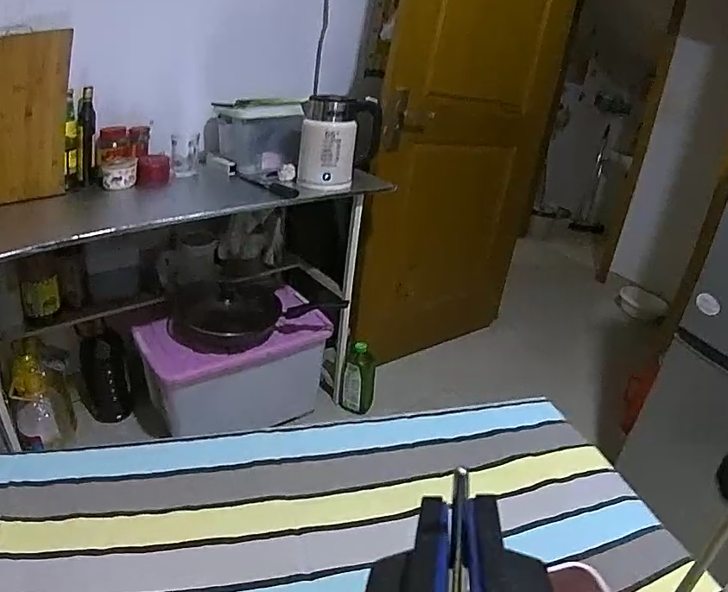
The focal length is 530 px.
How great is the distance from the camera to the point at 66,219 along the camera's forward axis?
3.472 feet

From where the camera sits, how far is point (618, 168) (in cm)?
368.0

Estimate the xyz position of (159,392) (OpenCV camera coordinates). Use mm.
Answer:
(-548, 236, 1320)

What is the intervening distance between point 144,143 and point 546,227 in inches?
115.27

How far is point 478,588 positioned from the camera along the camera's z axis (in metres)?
0.077

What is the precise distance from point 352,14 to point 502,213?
3.173 feet

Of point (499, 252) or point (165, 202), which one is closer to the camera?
point (165, 202)

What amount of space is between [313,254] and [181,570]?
54.68 inches

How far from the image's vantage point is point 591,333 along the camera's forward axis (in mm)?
2410

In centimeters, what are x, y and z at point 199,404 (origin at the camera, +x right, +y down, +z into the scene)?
(-43.9, 26.8, 133.1)

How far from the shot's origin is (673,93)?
2466mm

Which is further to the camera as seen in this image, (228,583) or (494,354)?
(494,354)

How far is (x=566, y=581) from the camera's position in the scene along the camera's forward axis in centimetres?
26.8

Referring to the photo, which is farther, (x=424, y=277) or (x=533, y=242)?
(x=533, y=242)

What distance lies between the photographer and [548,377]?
2009mm

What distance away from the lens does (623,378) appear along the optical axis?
207.1 centimetres

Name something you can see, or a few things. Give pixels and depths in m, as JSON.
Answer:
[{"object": "striped tablecloth", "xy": [186, 558], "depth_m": 0.396}]

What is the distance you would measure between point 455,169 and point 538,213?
2.065 m
